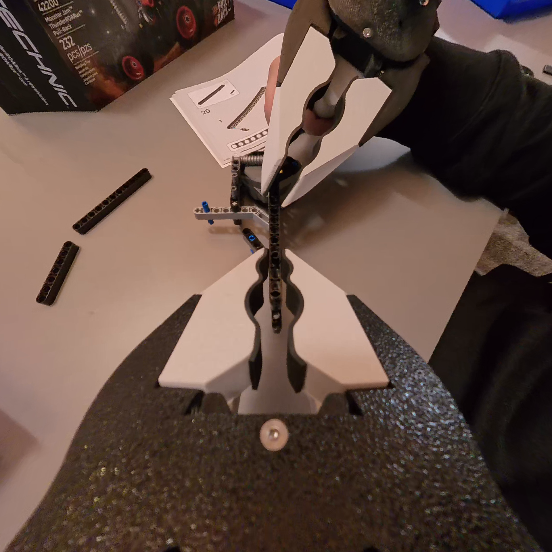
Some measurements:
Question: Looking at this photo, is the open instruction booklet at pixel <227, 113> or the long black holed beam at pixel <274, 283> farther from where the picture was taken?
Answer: The open instruction booklet.

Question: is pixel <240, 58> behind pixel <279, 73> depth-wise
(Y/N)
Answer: Y.

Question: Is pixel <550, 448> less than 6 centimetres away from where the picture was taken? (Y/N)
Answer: N.

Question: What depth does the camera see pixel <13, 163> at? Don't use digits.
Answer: Twenty-three centimetres.

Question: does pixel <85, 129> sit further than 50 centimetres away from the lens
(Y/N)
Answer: N.

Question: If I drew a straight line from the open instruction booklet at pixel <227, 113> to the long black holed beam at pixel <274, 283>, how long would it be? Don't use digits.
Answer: Twenty-five centimetres.

